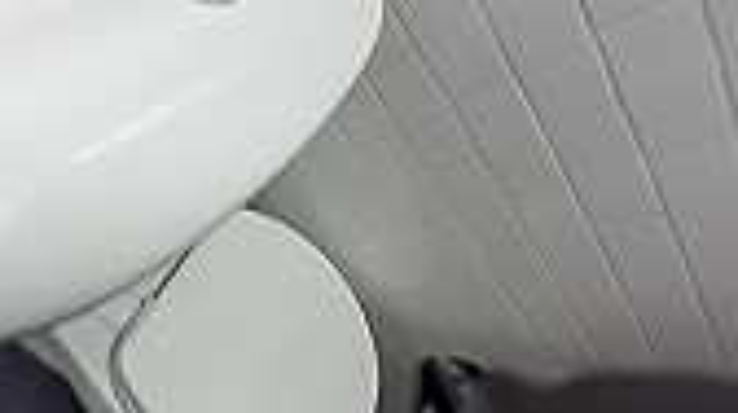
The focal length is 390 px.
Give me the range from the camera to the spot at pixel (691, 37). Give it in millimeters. 331
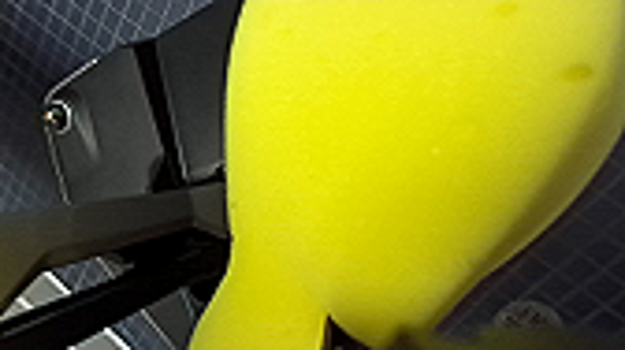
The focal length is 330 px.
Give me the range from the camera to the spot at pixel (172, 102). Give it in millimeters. 501
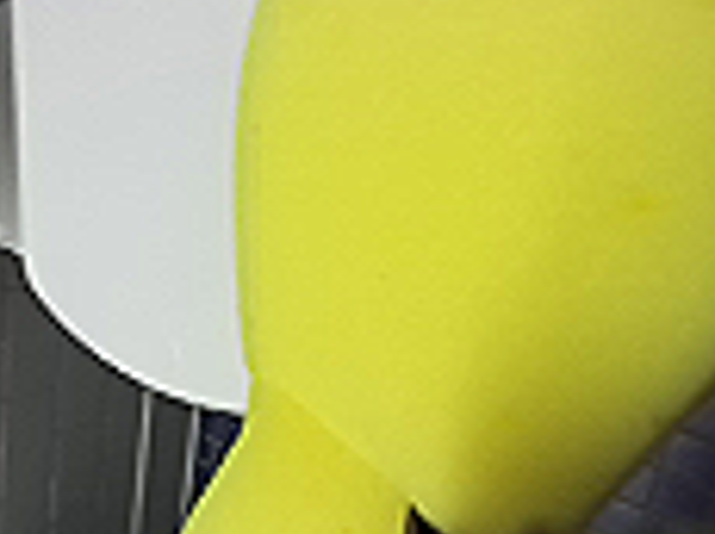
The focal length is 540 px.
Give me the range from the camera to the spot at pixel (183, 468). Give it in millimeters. 1025
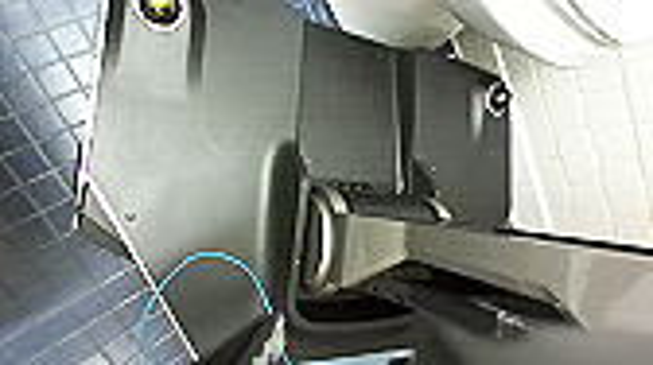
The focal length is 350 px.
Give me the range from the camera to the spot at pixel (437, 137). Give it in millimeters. 534
